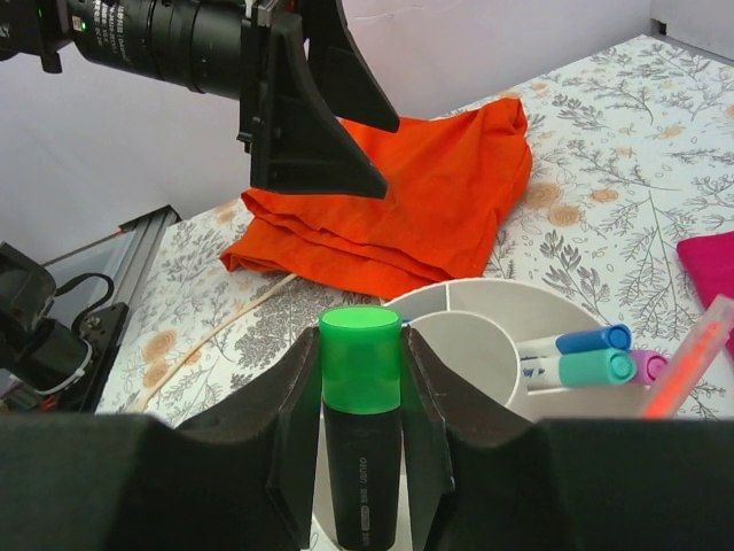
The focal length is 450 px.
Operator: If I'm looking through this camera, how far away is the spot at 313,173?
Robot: 282mm
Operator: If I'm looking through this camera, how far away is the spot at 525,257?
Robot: 370mm
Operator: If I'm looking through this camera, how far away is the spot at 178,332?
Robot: 466mm
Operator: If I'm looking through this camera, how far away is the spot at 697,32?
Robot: 533mm
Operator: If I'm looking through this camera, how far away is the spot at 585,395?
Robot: 177mm
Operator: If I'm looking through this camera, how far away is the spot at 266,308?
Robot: 443mm
